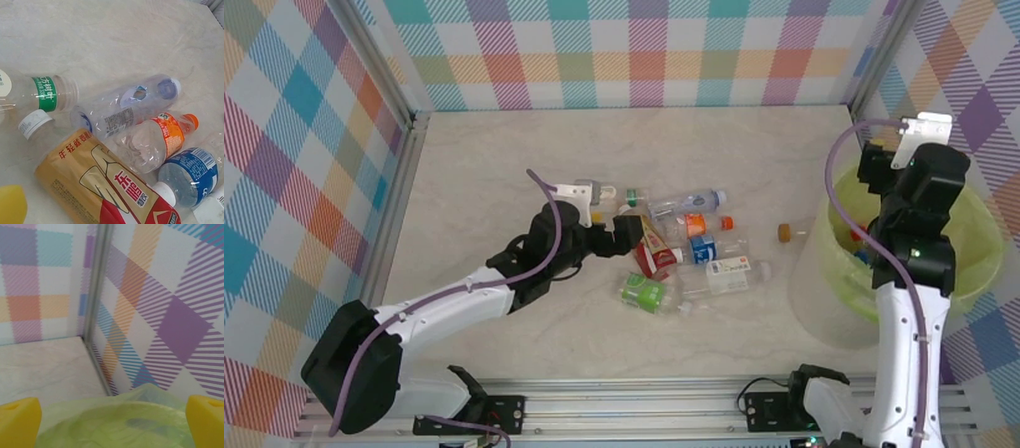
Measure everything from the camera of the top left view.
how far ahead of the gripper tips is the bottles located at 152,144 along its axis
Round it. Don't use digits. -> sixteen centimetres
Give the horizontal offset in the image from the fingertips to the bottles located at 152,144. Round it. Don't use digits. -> right one centimetre
